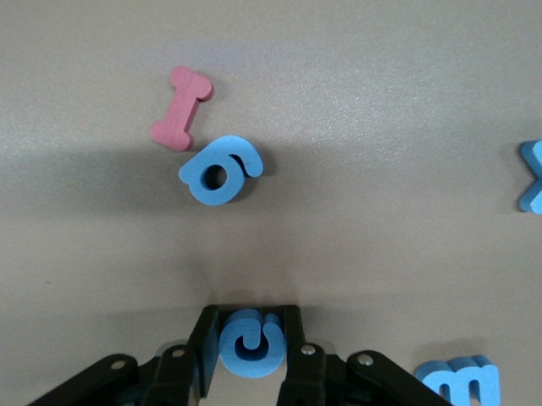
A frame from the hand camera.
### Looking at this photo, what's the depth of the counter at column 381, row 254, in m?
Approx. 0.149 m

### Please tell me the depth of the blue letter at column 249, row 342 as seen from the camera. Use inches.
Approx. 5.8 in

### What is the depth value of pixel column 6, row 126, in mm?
Approx. 140 mm

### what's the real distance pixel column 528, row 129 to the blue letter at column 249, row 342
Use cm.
Approx. 15.2 cm

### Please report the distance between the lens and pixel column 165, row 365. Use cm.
Approx. 10.9 cm

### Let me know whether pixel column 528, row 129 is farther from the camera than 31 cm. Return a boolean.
False

